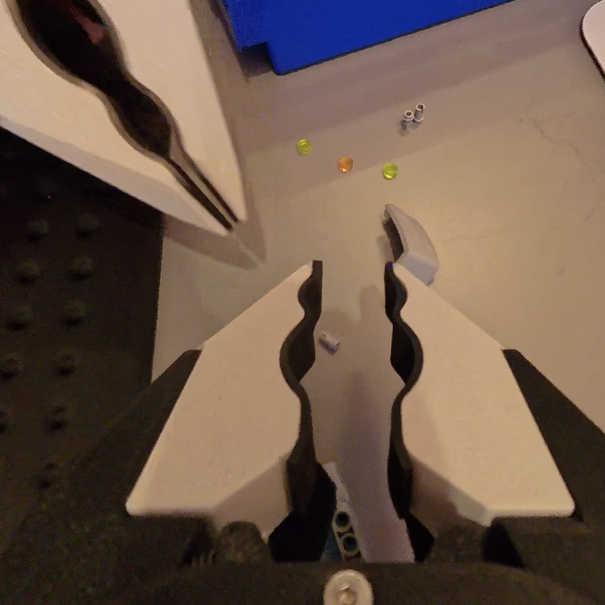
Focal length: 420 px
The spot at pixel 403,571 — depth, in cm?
5.0cm from the camera.

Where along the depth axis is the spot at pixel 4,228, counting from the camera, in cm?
That's 22.0cm.

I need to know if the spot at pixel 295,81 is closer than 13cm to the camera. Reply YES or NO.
NO.

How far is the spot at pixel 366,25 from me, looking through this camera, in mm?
Depth: 244mm.

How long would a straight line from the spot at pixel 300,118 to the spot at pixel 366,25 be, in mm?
They're about 66mm apart.

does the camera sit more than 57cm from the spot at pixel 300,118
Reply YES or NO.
NO.

